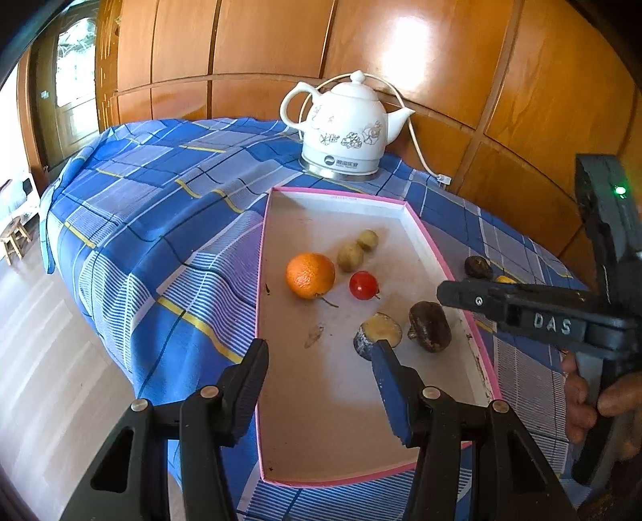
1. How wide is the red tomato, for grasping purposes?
2.6 cm
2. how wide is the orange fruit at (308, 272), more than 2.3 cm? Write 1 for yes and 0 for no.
1
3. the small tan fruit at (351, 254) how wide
2.6 cm
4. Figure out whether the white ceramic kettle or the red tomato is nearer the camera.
the red tomato
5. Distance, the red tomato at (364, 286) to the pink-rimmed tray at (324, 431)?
12.4 cm
